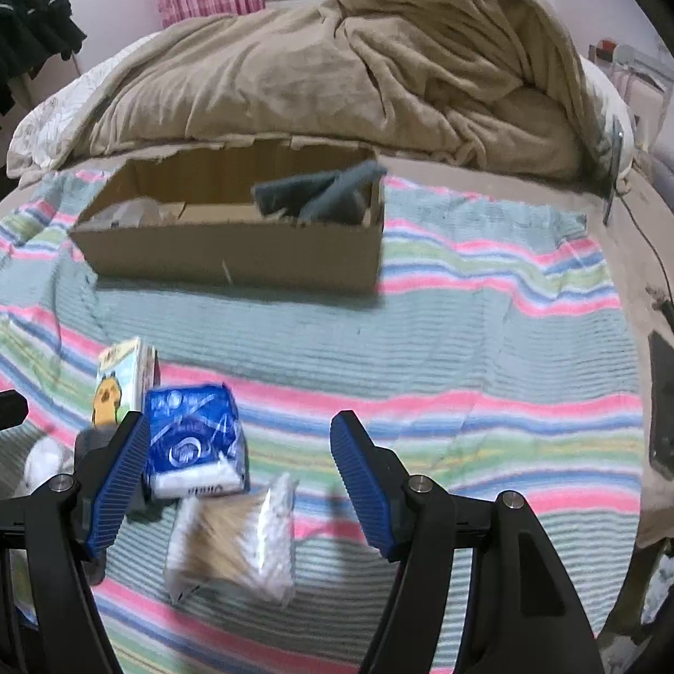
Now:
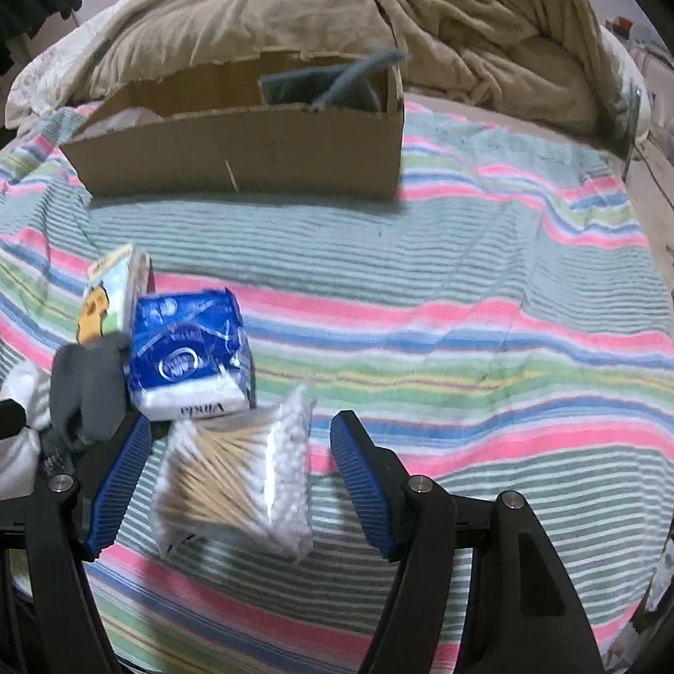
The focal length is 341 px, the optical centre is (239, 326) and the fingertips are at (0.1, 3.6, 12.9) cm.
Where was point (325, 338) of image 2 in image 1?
[306, 426]
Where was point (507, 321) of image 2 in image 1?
[466, 409]
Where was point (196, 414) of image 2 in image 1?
[201, 493]
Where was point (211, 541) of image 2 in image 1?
[214, 592]
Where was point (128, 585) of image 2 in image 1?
[140, 623]
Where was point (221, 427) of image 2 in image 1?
[221, 504]
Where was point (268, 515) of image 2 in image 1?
[259, 573]
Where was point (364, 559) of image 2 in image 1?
[338, 604]
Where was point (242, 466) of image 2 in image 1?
[238, 536]
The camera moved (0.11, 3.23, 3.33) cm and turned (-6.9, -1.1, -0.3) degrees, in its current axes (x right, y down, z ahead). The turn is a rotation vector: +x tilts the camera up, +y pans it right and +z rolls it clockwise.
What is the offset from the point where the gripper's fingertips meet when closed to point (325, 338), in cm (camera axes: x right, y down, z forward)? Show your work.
Same point in image 1: (306, 426)
Lens distortion: too large to triangulate
Estimated depth ≈ 17.9 cm
Right of the camera = (x - centre x) · depth / focal length = (325 - 239) · 17.9 / 341 = 4.5 cm
Down from the camera = (y - centre y) · depth / focal length = (338 - 326) · 17.9 / 341 = 0.6 cm
From the fingertips = (right, down, depth) - fingertips = (4.5, 0.6, 17.9) - (0.1, 3.6, 12.9) = (4.4, -3.0, 5.0) cm
Between the fingers? no
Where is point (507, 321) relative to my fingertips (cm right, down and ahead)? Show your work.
Same point in image 1: (466, 409)
Lens distortion: too large to triangulate
Estimated depth ≈ 13.5 cm
Right of the camera ≈ 13.7 cm
Down from the camera ≈ -0.2 cm
From the fingertips = (right, down, depth) - fingertips = (13.7, -0.2, 13.5) - (0.1, 3.6, 12.9) = (13.6, -3.8, 0.6) cm
Between the fingers? no
